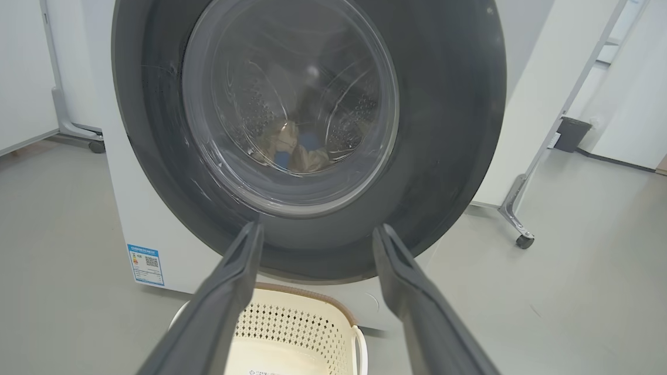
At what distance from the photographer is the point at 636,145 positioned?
9.753 ft

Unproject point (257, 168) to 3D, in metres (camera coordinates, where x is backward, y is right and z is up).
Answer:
(-0.484, -0.130, 0.032)

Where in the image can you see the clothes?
[295,152]

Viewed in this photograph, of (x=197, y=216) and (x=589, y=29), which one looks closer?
(x=197, y=216)

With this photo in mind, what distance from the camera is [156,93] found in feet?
1.267

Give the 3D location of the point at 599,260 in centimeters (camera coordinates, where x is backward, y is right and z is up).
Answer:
(-114.6, 105.1, -28.7)

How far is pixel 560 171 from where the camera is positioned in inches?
87.78

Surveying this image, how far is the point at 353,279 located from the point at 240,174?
24.6cm

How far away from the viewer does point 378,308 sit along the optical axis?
58.8cm

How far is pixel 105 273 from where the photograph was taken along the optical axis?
63.3 centimetres

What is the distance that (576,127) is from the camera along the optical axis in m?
2.994

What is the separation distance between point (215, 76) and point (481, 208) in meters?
1.286

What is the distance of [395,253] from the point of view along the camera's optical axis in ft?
0.302

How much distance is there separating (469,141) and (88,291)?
0.776 meters

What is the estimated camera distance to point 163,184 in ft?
1.418

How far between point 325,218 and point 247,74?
244 millimetres

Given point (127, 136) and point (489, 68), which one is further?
point (127, 136)

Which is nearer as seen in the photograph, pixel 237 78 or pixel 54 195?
pixel 237 78
